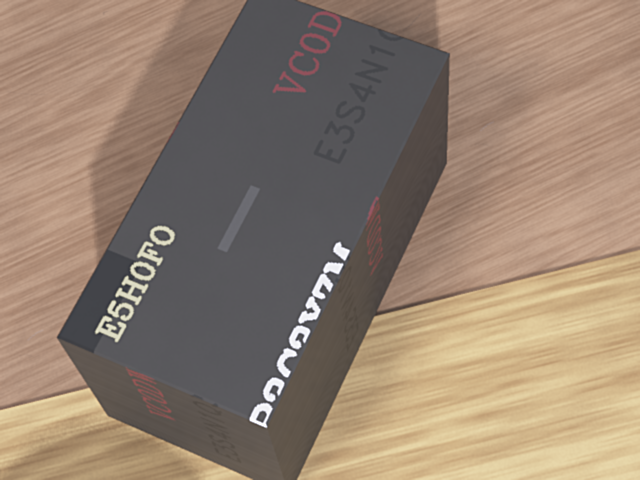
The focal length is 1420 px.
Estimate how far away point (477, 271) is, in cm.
50.0
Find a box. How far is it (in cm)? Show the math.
Pixel: (265, 237)
Edges: (162, 439), (359, 22)
Size in pixels = √((359 − 162)² + (439 − 22)²) = 461 px
True size ≈ 15.1 cm
Depth = focal length × true size / size in pixels = 1420 × 15.1 / 461 = 46.5 cm
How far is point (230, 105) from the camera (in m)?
0.445
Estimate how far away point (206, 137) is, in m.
0.441
